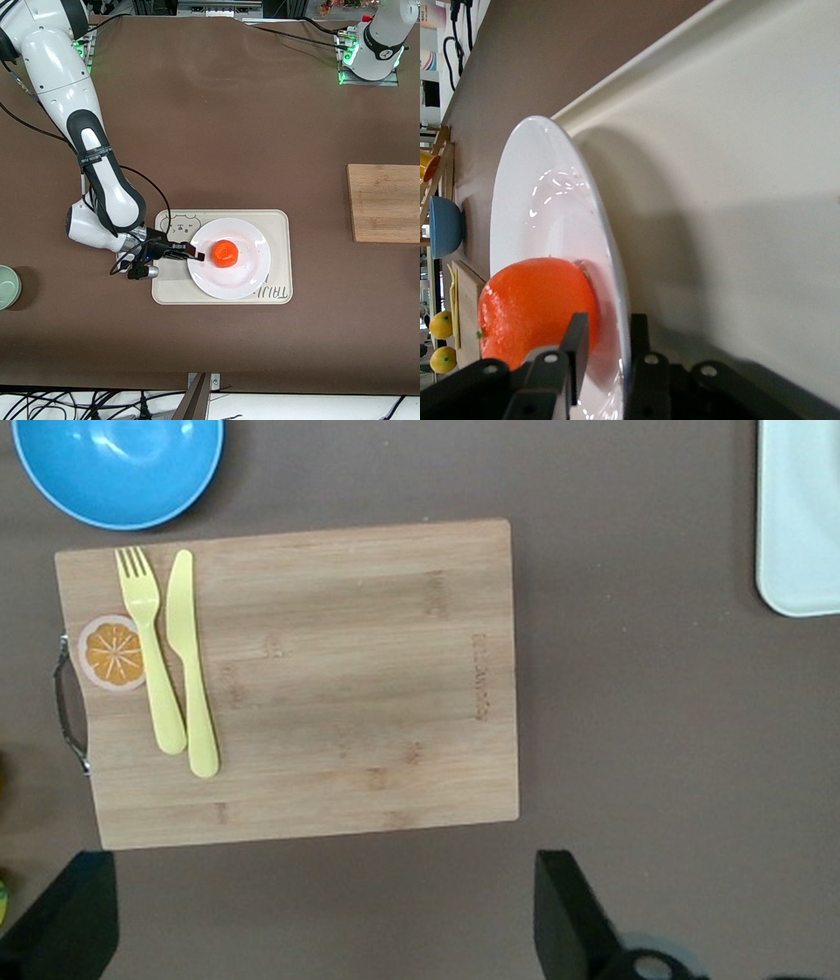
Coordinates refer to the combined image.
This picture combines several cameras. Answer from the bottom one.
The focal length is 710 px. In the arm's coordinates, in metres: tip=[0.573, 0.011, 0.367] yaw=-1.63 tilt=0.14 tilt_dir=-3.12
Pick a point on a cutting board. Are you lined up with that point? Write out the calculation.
Cutting board: at (312, 682)
Where the gripper would land: (351, 572)
Gap right in the picture ≈ -0.031 m
Gap up in the picture ≈ -0.083 m
Picture right, in the arm's axes = (cos(yaw), sin(yaw)) = (cos(-1.63), sin(-1.63)) = (-0.059, -0.998)
Picture up, in the arm's axes = (-sin(yaw), cos(yaw)) = (0.998, -0.059)
Move = gap right × picture right + gap up × picture up = -0.031 × (-0.059, -0.998) + (-0.083) × (0.998, -0.059) = (-0.081, 0.036) m
New position = tip + move = (0.573, 0.011) + (-0.081, 0.036) = (0.492, 0.047) m
Distance to move = √((-0.081)² + 0.036²) = 0.089 m
Lined up (within 0.02 m)? 0.089 ≥ 0.02, so no
